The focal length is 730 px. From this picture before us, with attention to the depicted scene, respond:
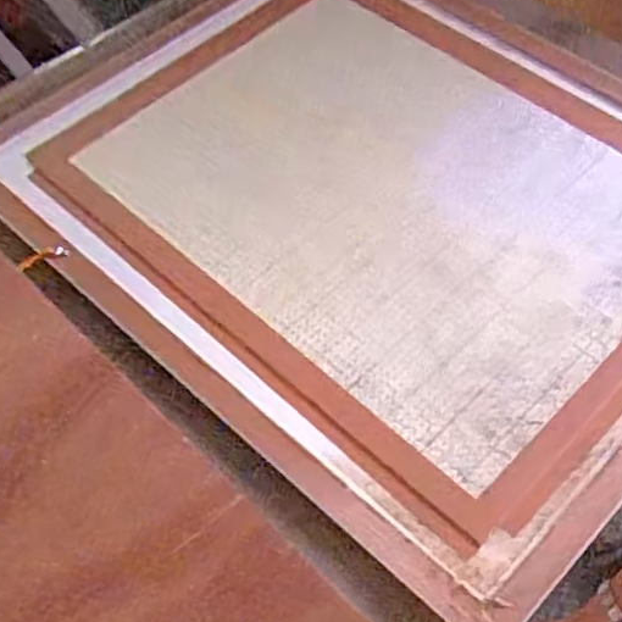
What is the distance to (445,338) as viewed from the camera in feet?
2.417

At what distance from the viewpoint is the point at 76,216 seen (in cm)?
90.7

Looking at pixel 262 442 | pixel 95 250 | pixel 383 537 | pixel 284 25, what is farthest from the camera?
pixel 284 25

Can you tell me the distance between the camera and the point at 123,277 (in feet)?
2.795

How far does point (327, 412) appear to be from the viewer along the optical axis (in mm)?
713

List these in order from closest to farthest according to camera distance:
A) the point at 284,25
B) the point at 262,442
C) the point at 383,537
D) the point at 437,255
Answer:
the point at 383,537 < the point at 262,442 < the point at 437,255 < the point at 284,25

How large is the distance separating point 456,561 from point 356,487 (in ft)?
0.382

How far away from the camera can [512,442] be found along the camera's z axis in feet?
2.160

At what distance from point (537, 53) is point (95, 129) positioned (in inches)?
22.81

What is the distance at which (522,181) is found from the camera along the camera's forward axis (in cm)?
83.6

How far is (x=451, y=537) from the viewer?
24.30 inches

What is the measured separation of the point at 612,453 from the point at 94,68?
834mm

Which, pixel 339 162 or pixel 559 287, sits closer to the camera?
pixel 559 287

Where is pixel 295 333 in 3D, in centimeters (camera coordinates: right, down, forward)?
(-1.0, 2.5, 76.6)

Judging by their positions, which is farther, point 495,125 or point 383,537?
point 495,125

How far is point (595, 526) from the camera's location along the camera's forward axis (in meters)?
0.598

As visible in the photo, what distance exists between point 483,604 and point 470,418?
17.5 cm

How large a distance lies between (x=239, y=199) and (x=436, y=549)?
463 millimetres

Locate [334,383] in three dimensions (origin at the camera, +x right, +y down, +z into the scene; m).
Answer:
(0.028, 0.073, 0.727)

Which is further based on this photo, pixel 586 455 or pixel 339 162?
pixel 339 162

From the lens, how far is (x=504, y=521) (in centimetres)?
61.7

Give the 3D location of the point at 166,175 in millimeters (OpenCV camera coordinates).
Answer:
(-158, -153, 918)

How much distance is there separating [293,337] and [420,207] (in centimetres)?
21.4
